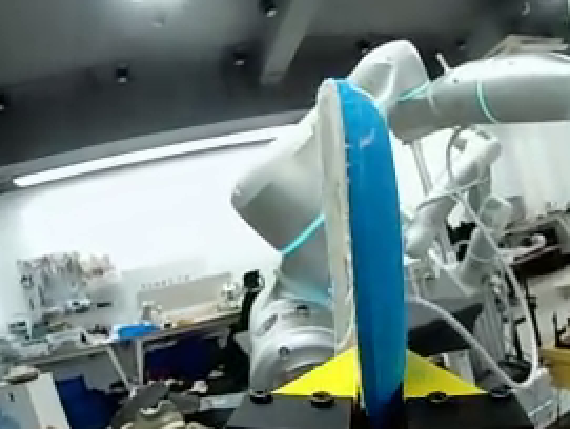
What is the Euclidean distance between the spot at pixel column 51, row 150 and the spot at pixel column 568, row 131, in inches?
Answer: The distance is about 268.4 in.
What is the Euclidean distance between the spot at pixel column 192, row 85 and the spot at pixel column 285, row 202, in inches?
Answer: The distance is about 178.6 in.
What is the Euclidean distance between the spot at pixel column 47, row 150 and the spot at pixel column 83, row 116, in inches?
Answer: The distance is about 20.8 in.
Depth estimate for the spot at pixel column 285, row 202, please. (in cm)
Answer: Approximately 40.6 cm.
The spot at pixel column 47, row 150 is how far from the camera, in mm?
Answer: The camera is 4229 mm from the spot at pixel column 47, row 150.
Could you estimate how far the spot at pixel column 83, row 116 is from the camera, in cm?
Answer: Roughly 433.3 cm from the viewpoint.
